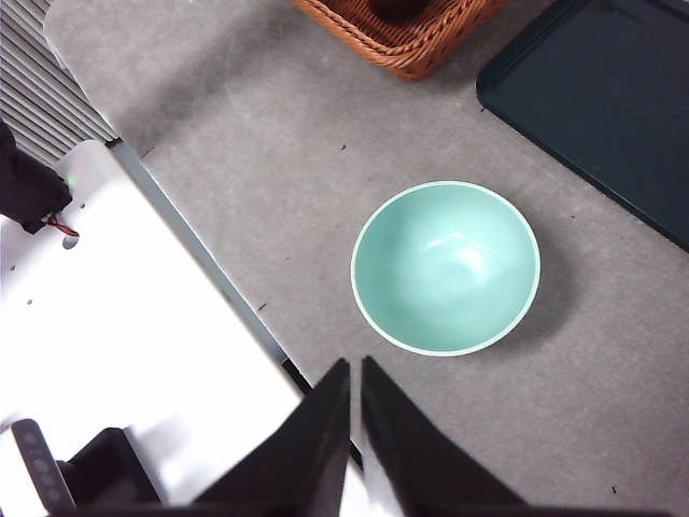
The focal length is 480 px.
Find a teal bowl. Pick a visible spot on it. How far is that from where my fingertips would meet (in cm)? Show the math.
Where the fingertips would meet: pixel (356, 373), depth ≈ 12.3 cm
Teal bowl: pixel (446, 261), depth ≈ 36.8 cm
Ahead = object depth − fingertip depth = 36.8 − 12.3 = 24.5 cm
Right of the fingertips ≈ 7.0 cm
Down from the fingertips ≈ -2.6 cm
Straight-line distance = √(ahead² + right² + down²) = √(24.5² + 7.0² + (-2.6)²) = 25.6 cm
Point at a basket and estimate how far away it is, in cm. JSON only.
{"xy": [412, 47], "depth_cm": 37.1}
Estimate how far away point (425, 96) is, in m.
0.430
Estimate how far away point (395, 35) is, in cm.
45.4
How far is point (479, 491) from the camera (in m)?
0.068
